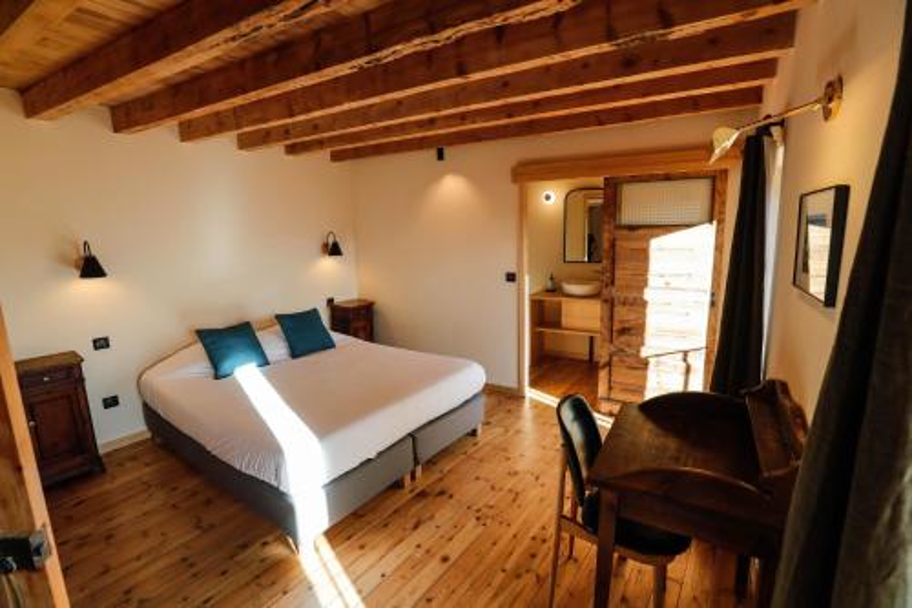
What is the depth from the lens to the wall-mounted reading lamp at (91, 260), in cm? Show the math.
Opposite edges: (87, 240), (87, 279)
Actual size parallel to the image plane ≈ 27.3 cm
Apparent size = 279 - 240 = 39 px
Focal length ≈ 450 px
Distance = focal length × actual size / apparent size = 450 × 27.3 / 39 = 315.0 cm
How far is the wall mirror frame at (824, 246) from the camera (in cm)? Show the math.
Opposite edges: (838, 184), (823, 307)
Actual size parallel to the image plane ≈ 39.5 cm
Apparent size = √((838 - 823)² + (307 - 184)²) = 124 px
Distance = focal length × actual size / apparent size = 450 × 39.5 / 124 = 143.3 cm
